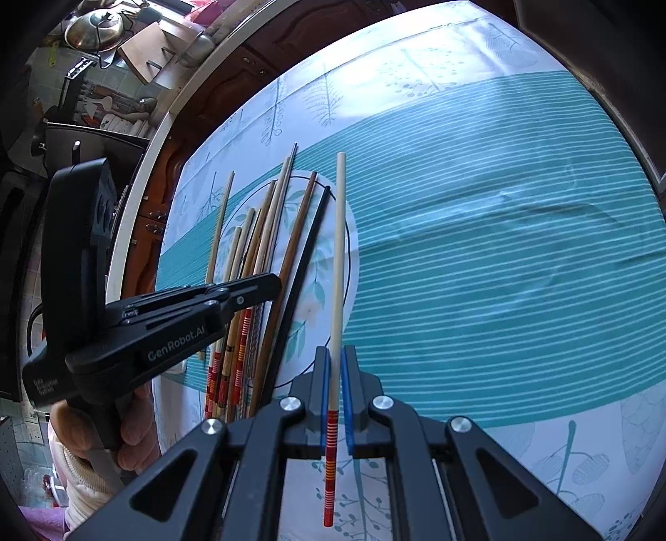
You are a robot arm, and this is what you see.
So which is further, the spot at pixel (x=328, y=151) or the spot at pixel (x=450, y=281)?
the spot at pixel (x=328, y=151)
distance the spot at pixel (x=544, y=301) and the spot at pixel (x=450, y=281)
~0.06 m
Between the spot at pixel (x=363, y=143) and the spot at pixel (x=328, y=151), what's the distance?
~0.03 m
